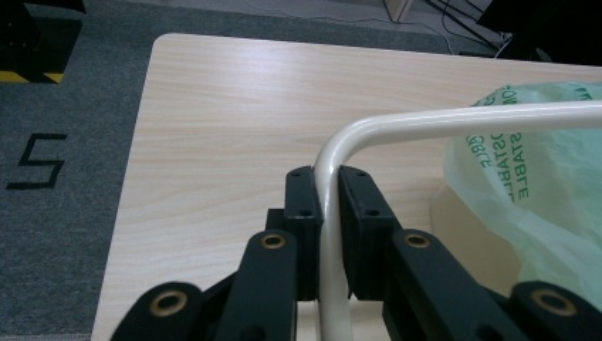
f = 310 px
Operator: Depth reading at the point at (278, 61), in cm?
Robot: 39.7
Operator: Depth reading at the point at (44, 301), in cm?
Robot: 74.6
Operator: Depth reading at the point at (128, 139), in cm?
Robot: 101.6
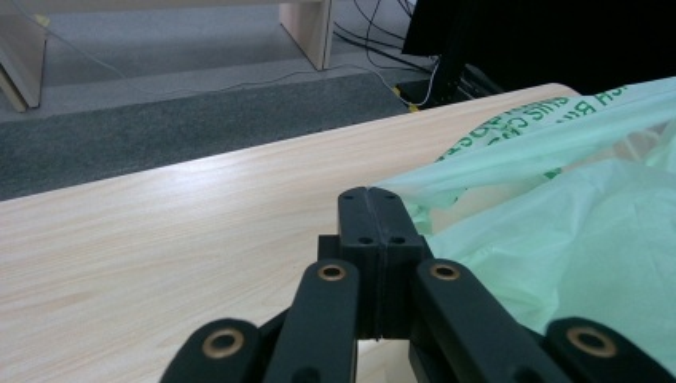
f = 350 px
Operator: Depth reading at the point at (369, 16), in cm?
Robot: 207.9
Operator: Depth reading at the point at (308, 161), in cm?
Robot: 36.6
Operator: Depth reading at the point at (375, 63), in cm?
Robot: 184.1
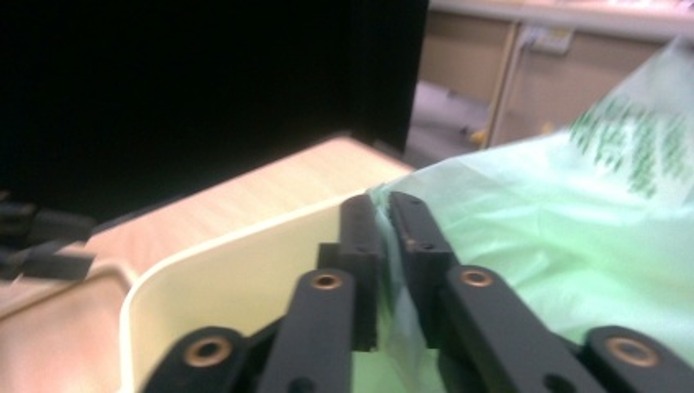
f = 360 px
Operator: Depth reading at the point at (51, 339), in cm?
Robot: 29.4
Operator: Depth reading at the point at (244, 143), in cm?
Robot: 139.2
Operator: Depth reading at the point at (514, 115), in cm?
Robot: 153.0
